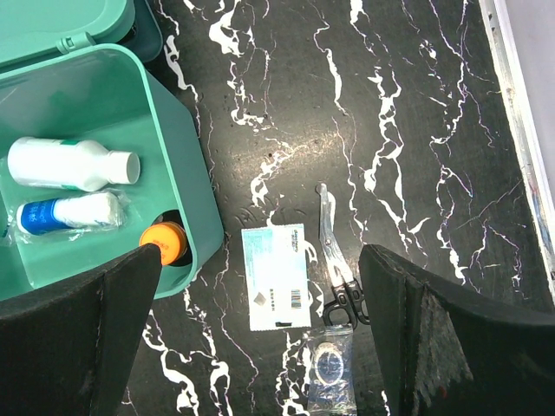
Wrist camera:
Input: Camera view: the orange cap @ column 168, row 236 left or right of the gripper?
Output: left
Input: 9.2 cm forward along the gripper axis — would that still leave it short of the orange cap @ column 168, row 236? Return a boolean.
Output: false
